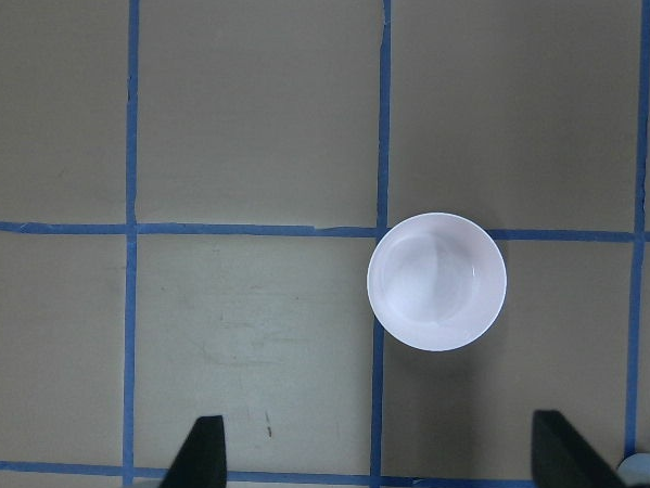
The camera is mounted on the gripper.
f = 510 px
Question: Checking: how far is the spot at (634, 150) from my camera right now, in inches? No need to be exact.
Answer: Close to 18 inches.

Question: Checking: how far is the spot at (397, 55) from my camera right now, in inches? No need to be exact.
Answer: Close to 18 inches.

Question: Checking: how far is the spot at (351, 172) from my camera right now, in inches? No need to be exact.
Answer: Close to 19 inches.

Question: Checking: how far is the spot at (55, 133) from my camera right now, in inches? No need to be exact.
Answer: Close to 19 inches.

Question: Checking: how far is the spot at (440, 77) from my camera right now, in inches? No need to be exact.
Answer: Close to 18 inches.

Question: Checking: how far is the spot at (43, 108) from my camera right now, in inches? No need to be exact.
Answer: Close to 19 inches.

